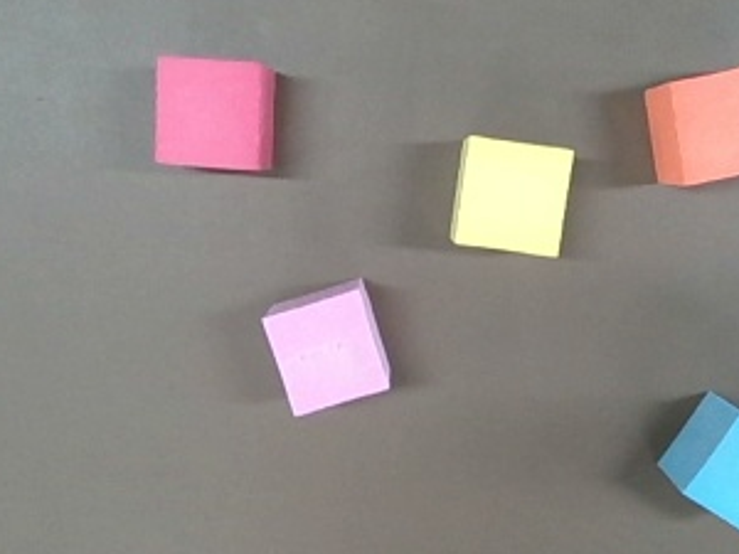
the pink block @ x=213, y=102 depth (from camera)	0.537 metres.
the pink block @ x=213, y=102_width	0.065 metres.
